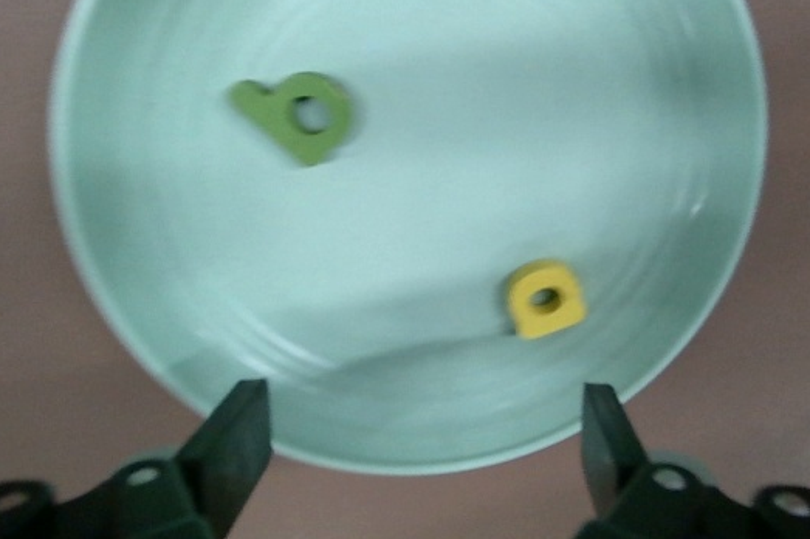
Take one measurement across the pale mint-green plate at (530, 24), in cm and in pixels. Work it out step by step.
Real size ≈ 19.6 cm
Edges: (51, 142), (764, 142)
Apparent size = 764 − 51 = 713 px
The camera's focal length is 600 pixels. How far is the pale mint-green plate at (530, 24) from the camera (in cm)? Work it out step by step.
Depth = focal length × real size / apparent size = 600 × 19.6 / 713 = 16.5 cm
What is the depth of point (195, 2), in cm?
16.1
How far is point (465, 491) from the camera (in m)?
0.232
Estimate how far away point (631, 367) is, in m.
0.202
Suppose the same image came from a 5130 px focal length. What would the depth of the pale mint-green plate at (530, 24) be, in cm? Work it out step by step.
Depth = focal length × real size / apparent size = 5130 × 19.6 / 713 = 141.0 cm
